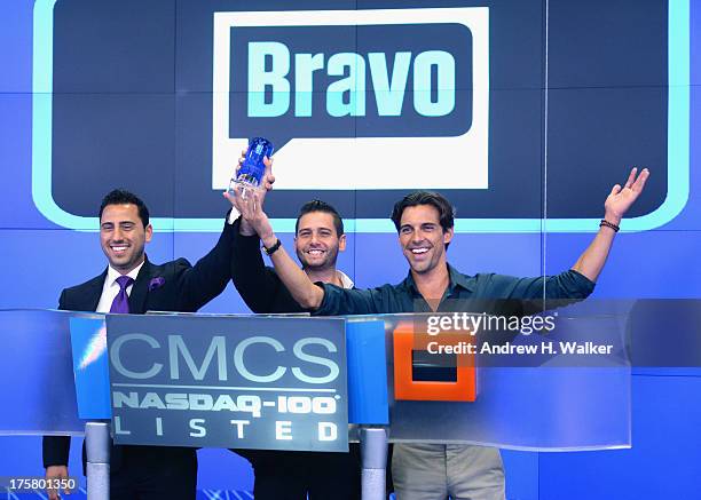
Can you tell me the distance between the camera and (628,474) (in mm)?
3490

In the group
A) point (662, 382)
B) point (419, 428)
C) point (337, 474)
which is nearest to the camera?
point (419, 428)

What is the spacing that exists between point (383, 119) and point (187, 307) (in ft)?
4.47

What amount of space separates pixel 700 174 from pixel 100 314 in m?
2.46

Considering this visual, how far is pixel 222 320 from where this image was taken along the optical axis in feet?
6.01

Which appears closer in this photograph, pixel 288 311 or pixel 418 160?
pixel 288 311

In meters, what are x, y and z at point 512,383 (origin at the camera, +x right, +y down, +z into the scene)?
(0.34, 0.28, 1.84)

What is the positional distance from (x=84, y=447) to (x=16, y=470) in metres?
1.60

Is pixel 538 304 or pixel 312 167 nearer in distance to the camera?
pixel 538 304

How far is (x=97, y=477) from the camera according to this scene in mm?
1947

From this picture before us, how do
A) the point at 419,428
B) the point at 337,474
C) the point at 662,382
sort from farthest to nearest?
the point at 662,382 → the point at 337,474 → the point at 419,428

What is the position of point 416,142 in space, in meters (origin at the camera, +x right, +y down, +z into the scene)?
(0.26, -0.43, 3.54)

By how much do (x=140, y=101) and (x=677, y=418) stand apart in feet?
8.15

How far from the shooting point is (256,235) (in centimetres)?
233

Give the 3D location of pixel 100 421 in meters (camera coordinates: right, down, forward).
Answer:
(-0.54, 0.37, 1.92)

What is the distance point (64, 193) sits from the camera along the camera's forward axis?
12.0 ft

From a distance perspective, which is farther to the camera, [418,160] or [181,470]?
[418,160]

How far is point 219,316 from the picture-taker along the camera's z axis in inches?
72.2

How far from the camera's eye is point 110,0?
3.70 m

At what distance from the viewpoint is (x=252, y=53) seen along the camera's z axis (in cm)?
360

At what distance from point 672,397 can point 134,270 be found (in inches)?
82.8

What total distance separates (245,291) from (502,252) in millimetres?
1387

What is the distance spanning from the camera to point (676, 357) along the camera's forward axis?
11.3 feet
